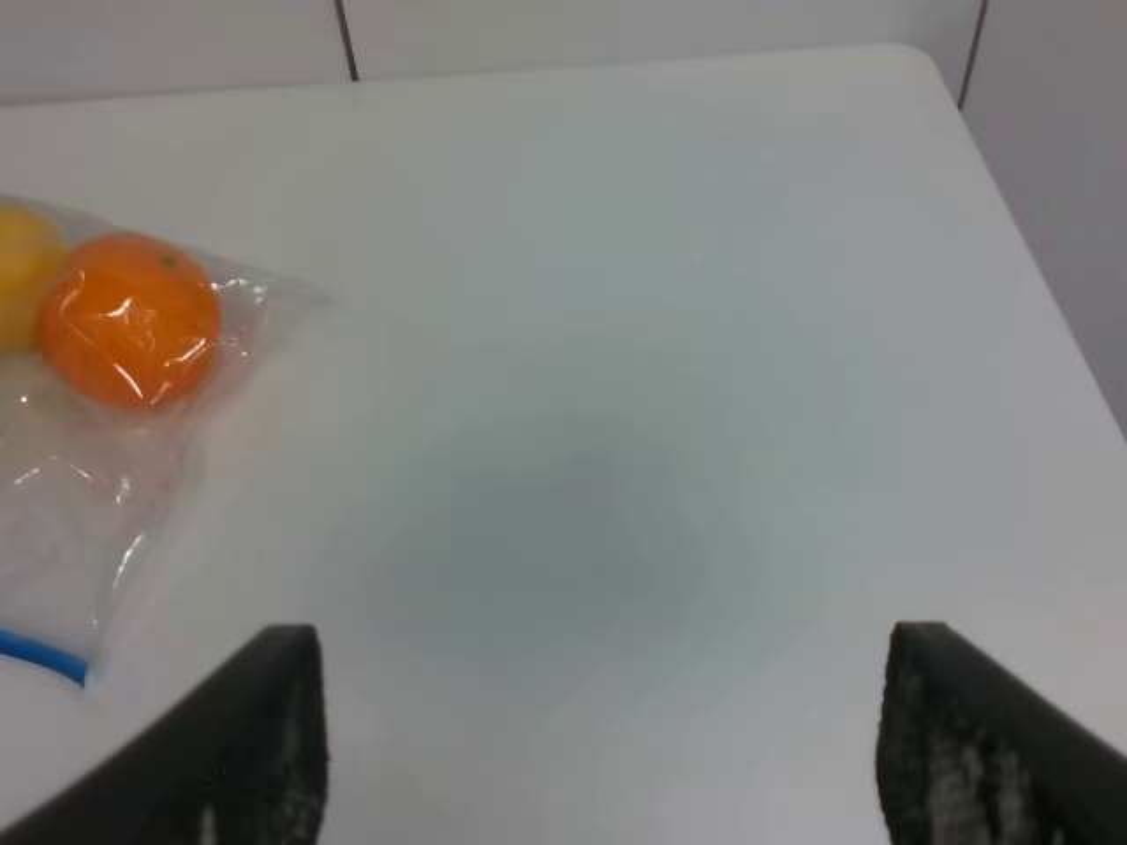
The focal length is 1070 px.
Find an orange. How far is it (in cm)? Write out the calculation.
Position in the image: (131, 308)
Endpoints: (95, 398), (170, 247)
Size in the image = sqrt((170 - 95)**2 + (398 - 247)**2) = 169 px
Physical size ~ 7.5 cm
Distance from the camera = focal length * physical size / size in the image = 1070 * 7.5 / 169 = 47.5 cm
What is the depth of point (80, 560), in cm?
44.3
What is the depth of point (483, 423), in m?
0.49
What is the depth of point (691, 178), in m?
0.61
